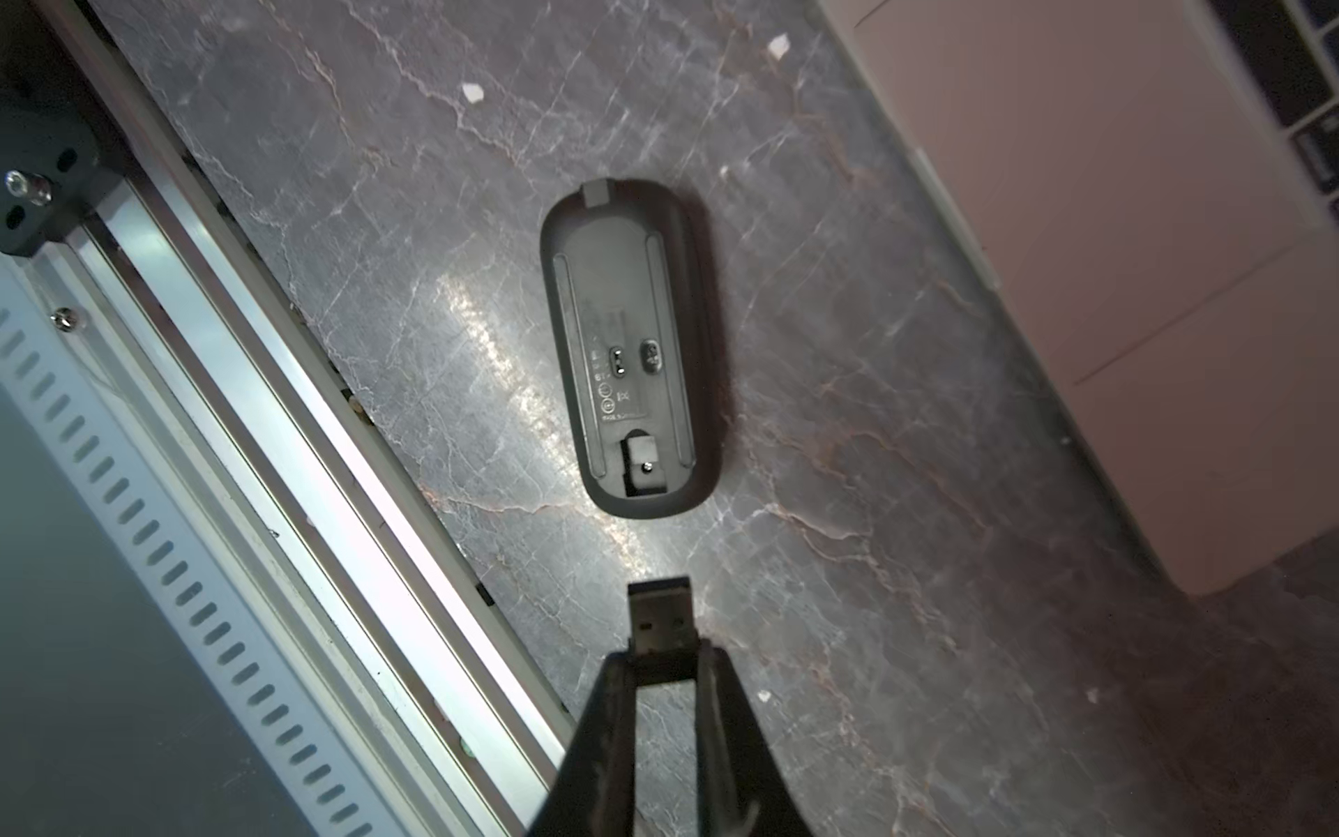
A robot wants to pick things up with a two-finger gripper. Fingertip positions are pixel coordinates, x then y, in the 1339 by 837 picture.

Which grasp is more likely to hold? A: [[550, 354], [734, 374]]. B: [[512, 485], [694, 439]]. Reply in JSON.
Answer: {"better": "A", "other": "finger_hits_object"}

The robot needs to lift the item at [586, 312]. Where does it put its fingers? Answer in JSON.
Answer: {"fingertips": [[545, 373], [740, 342]]}

